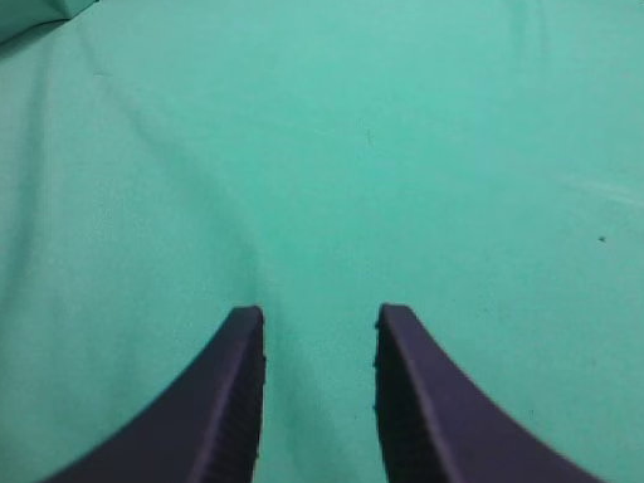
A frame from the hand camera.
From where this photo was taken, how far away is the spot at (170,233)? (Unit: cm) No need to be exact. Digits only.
32
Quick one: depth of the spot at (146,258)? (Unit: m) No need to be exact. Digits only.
0.31
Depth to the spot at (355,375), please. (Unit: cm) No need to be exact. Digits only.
26
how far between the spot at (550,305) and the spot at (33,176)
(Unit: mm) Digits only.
281
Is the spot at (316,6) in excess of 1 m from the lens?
No.
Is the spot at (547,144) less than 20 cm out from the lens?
No.
